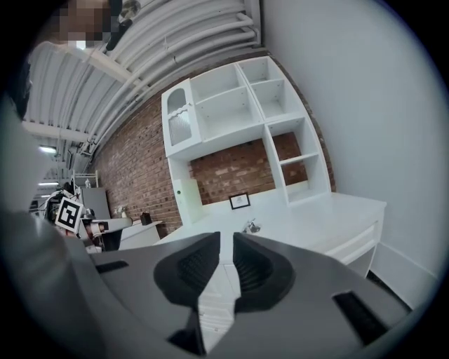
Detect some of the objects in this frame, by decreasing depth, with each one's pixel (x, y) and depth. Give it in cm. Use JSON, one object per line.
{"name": "small black box", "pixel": [145, 218], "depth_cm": 97.3}
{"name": "silver metal faucet", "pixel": [250, 226], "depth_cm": 42.2}

